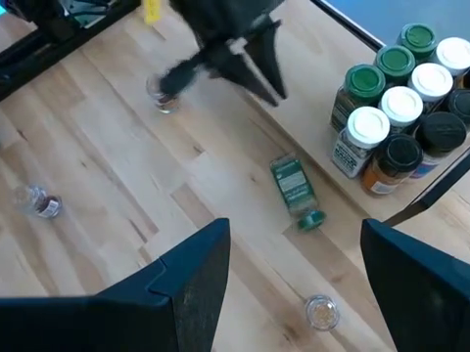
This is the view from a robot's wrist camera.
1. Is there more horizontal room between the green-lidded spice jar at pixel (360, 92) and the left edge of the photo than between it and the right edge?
yes
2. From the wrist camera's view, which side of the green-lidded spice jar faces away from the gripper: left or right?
right
